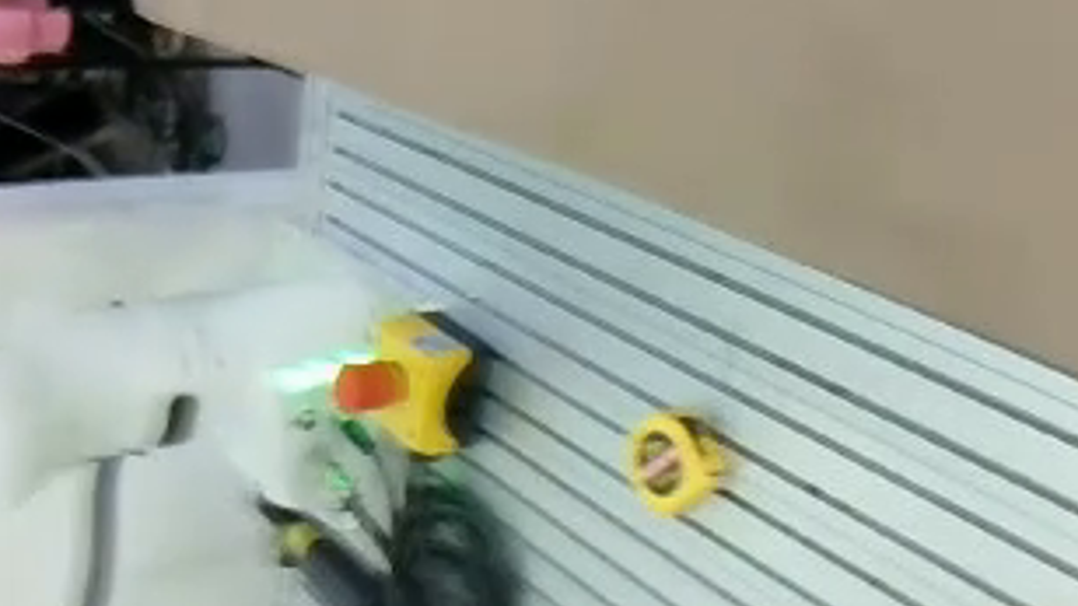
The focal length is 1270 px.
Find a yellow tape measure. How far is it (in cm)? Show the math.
Pixel: (680, 460)
Endpoints: (648, 422), (698, 498)
Apparent size = sqrt((698 - 648)**2 + (498 - 422)**2) = 91 px
Actual size ~ 5.6 cm
Depth = focal length * actual size / apparent size = 1270 * 5.6 / 91 = 78.2 cm
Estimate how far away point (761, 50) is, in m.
0.499
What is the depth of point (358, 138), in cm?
100.6
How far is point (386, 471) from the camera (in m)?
0.970
